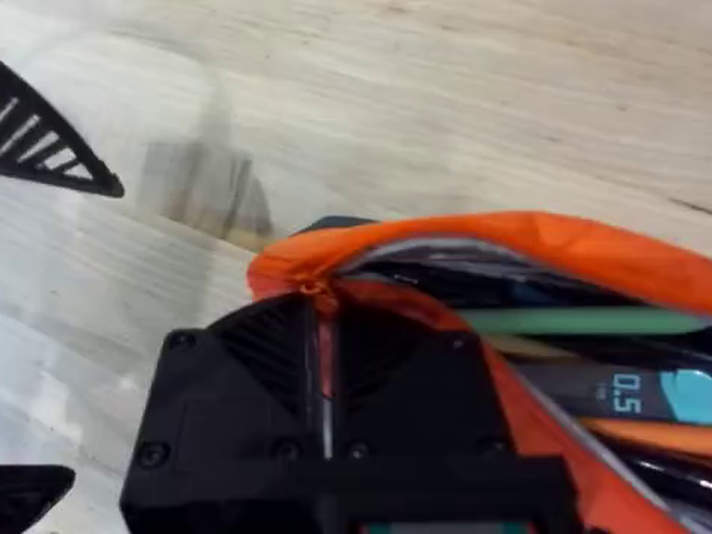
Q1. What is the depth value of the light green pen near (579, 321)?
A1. Along the camera's viewing axis, the light green pen near (579, 321) is 8.3 inches out.

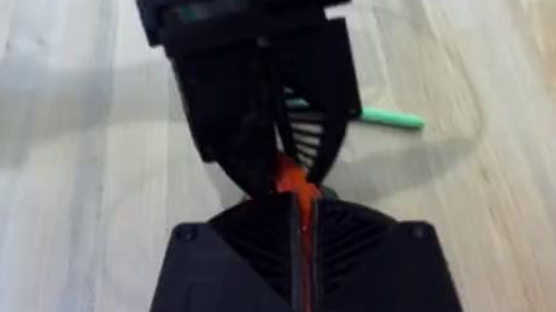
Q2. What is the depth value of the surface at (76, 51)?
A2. Along the camera's viewing axis, the surface at (76, 51) is 15.6 inches out.

